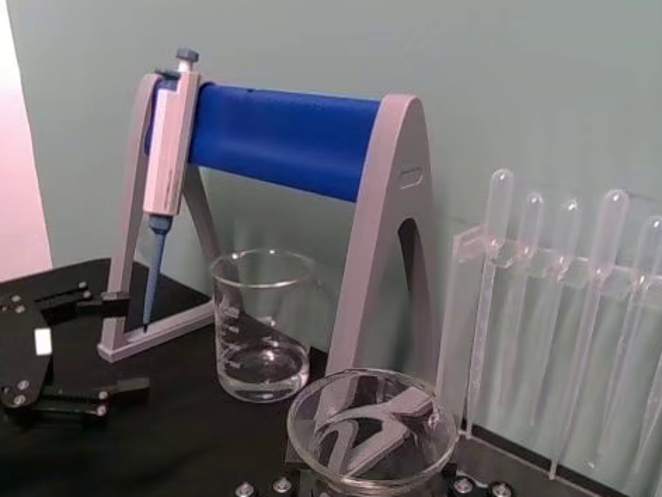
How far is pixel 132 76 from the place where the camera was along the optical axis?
0.701m

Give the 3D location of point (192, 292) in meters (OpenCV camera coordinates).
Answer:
(-0.176, 0.057, 0.709)

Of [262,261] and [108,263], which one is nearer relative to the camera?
[262,261]

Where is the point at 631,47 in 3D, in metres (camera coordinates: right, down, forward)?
(0.179, -0.120, 0.326)

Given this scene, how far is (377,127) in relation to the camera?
0.347 meters

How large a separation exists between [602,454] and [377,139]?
28.2 centimetres

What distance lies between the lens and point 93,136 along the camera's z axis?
2.646ft

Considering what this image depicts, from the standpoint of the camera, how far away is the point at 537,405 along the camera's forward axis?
0.422m

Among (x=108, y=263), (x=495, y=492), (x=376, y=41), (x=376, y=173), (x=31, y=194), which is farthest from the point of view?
(x=31, y=194)

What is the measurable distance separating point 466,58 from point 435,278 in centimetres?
16.3

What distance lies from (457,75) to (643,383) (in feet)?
0.833

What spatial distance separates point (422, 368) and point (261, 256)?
0.182 metres

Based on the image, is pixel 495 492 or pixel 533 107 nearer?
pixel 495 492

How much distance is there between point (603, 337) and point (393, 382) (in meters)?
0.272

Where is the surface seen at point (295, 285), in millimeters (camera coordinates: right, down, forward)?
(-29, 31, 455)

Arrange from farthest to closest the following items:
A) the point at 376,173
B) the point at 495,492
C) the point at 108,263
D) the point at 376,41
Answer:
the point at 108,263 → the point at 376,41 → the point at 376,173 → the point at 495,492

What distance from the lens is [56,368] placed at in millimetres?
537

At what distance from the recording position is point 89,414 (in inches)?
12.04

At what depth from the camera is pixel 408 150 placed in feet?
1.154

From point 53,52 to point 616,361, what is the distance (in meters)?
0.835

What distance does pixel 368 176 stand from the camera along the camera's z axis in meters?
0.350

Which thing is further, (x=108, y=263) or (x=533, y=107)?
(x=108, y=263)

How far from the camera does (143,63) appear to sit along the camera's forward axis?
0.678 m
